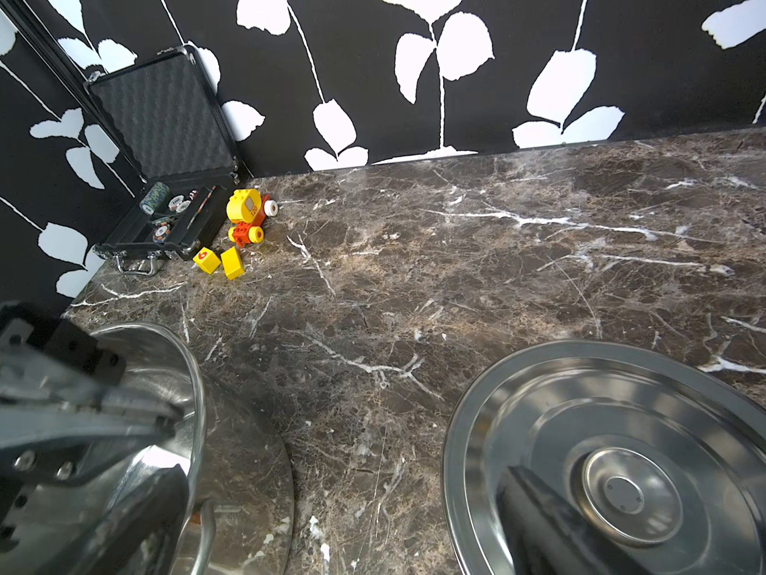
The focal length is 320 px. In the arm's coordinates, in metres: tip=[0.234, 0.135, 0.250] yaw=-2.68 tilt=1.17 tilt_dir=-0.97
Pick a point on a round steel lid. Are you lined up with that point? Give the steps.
Round steel lid: pixel (669, 460)
Where the gripper would land if lowered vertically: (427, 543)
Offset right in the image ≈ 0.189 m
Offset up in the image ≈ 0.046 m
Image right, in the arm's axes = (cos(yaw), sin(yaw)) = (cos(-2.68), sin(-2.68)) = (-0.895, -0.445)
Image up, in the arm's axes = (-sin(yaw), cos(yaw)) = (0.445, -0.895)
Move = offset right × image right + offset up × image up = 0.189 × (-0.895, -0.445) + 0.046 × (0.445, -0.895) = (-0.149, -0.125) m
New position = tip + move = (0.234, 0.135) + (-0.149, -0.125) = (0.085, 0.010) m
Distance to move = √((-0.149)² + (-0.125)²) = 0.194 m
Lined up (within 0.02 m)? 0.194 ≥ 0.02, so no
